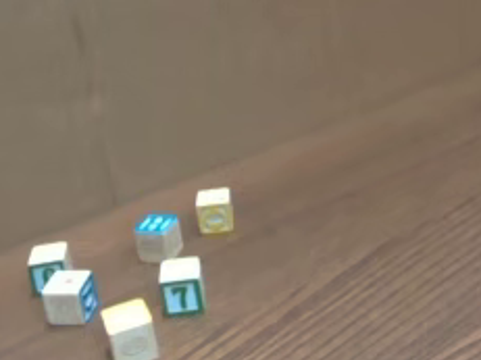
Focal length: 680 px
**For a two-finger grasp, how wide is the butterfly cube @ (67, 292)? Answer in inches. Digits only.**
1.5

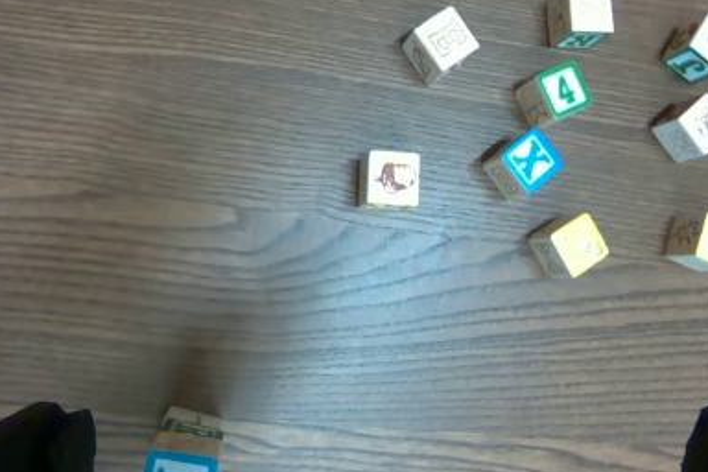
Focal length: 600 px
**For a two-finger grasp, how wide is the yellow cube @ (570, 247)? Answer in inches. Digits only.**
1.6

